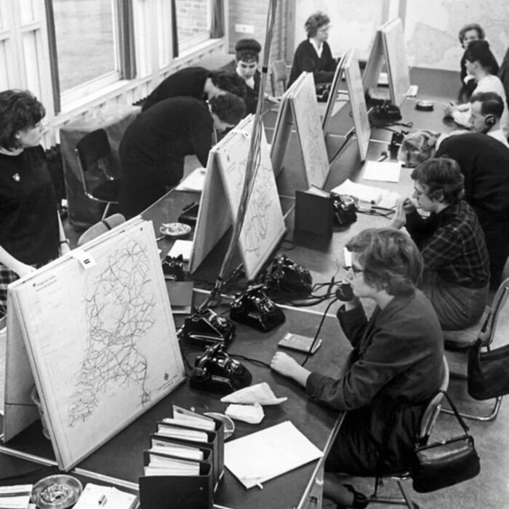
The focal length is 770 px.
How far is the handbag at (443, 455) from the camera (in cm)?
257.2
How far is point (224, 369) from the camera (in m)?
2.580
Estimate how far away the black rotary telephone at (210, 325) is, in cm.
285.4
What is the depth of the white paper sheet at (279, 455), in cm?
231.2
